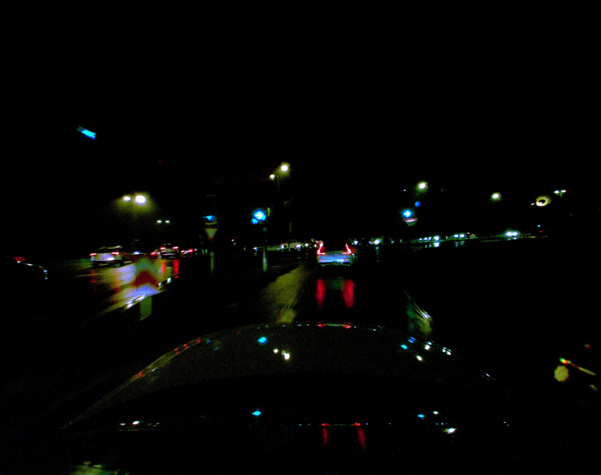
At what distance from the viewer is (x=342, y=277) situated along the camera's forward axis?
8.75 meters

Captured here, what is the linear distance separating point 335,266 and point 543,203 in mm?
23233

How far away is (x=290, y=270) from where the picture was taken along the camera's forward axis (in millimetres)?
10894

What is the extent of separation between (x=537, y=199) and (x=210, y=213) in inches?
1429

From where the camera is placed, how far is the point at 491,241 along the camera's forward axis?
72.6 feet

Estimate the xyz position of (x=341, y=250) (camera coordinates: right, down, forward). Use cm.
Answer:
(165, 64, 1004)

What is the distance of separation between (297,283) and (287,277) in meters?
1.32

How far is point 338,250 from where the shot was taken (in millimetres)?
10052

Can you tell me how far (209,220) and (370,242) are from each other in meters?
24.7

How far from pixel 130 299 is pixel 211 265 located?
8.79 metres

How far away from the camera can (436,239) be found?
149ft

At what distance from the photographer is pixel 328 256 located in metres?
10.2

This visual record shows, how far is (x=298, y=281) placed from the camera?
8.06m

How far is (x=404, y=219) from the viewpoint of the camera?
12.2 meters

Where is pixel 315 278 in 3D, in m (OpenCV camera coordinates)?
(0.42, 1.61, 8.67)

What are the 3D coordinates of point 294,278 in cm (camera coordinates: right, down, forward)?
(-39, 162, 872)

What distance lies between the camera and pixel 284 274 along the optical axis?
984 centimetres
